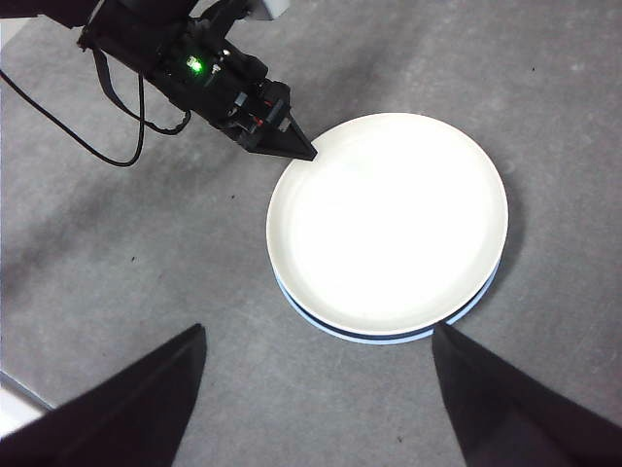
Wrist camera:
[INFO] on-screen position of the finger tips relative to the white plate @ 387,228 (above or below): Below.
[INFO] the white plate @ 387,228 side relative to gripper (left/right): Right.
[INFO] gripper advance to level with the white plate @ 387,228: 268 mm.
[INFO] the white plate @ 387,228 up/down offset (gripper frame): 68 mm down.
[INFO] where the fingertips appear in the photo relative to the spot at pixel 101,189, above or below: Below.
